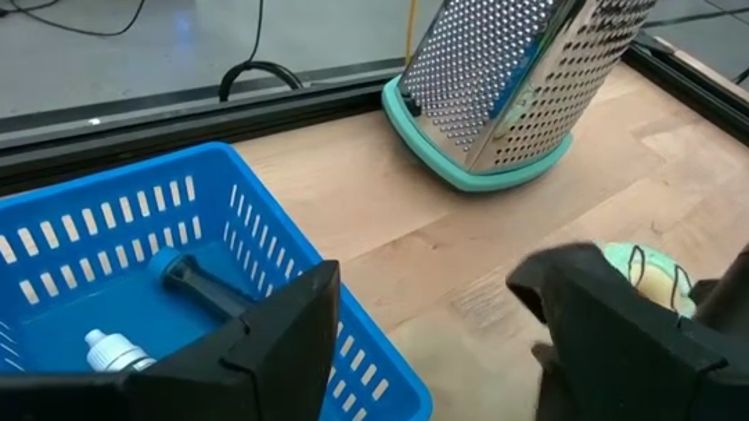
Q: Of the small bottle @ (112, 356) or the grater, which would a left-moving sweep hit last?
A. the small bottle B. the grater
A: A. the small bottle
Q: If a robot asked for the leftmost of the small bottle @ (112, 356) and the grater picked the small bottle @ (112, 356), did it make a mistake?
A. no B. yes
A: A. no
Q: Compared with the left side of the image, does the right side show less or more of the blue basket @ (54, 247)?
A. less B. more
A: A. less
